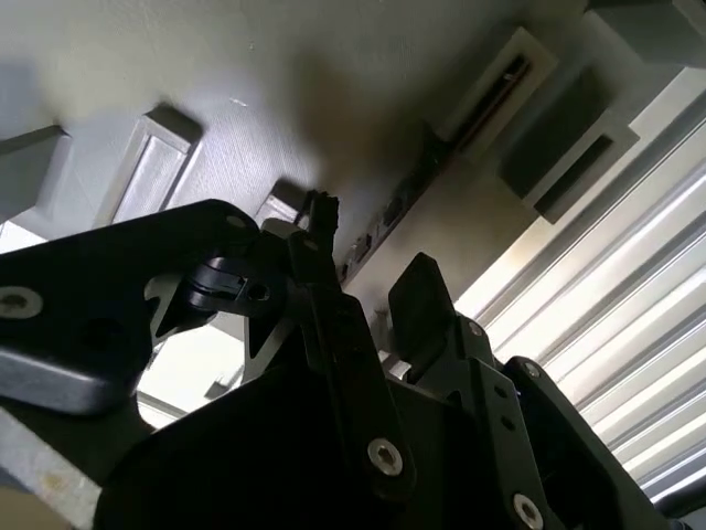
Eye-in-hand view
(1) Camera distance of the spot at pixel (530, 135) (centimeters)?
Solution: Estimated at 14.9 cm.
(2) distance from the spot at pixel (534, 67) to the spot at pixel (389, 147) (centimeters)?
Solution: About 5.1 cm.
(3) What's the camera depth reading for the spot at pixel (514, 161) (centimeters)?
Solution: Depth: 15.3 cm.
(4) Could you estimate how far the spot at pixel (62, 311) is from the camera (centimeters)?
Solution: Roughly 6.4 cm.
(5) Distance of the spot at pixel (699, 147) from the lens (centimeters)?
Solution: Close to 15.9 cm.
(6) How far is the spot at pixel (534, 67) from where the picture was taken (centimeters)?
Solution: About 11.9 cm.
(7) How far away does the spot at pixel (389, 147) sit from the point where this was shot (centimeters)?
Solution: It's roughly 15.2 cm from the lens.
